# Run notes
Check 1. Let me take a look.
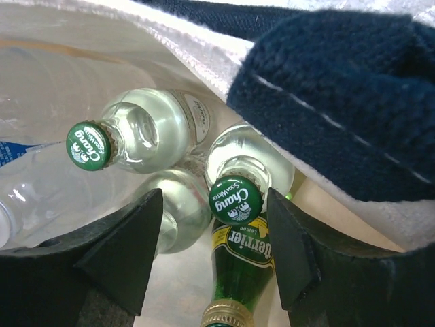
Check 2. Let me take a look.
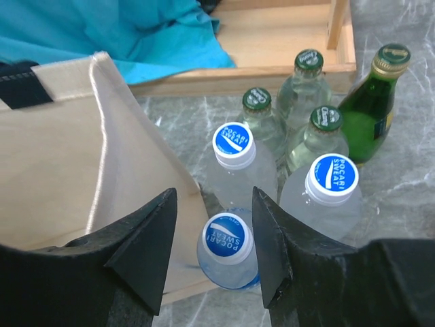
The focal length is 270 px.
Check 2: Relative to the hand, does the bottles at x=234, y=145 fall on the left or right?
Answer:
right
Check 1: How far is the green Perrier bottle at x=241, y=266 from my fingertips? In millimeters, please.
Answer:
58
